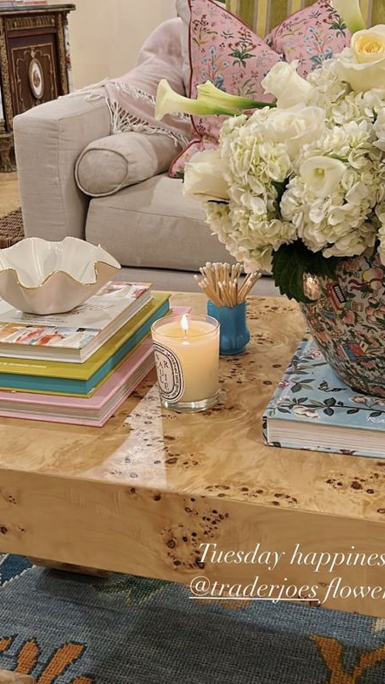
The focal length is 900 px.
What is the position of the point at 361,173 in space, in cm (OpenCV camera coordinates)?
(15, -15, 79)

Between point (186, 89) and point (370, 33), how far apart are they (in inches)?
68.4

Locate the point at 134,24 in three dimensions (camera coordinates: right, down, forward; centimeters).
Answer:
(-40, -220, 614)

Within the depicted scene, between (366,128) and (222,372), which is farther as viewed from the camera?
(222,372)

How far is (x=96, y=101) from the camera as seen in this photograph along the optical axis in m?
2.33

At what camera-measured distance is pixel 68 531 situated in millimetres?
907

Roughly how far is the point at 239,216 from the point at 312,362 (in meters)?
0.26

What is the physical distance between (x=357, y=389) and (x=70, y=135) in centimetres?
141

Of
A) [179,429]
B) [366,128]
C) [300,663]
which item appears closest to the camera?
[366,128]

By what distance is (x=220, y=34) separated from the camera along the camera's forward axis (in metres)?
2.25

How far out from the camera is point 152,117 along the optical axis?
8.04 ft

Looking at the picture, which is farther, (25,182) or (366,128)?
(25,182)

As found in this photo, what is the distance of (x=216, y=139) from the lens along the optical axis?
2295mm

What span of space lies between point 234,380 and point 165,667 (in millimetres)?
439

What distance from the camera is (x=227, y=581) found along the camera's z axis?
0.87 m

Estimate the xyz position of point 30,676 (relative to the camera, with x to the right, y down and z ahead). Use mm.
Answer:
(-216, 446, 1224)

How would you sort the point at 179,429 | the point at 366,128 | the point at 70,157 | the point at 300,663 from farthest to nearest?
the point at 70,157, the point at 300,663, the point at 179,429, the point at 366,128

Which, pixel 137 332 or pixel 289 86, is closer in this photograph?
pixel 289 86

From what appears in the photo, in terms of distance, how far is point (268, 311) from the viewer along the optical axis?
1.33 meters

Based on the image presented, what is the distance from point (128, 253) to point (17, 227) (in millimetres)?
295

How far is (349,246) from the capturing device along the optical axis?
812 mm

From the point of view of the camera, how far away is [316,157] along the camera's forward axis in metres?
0.79

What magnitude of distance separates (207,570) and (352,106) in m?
0.46
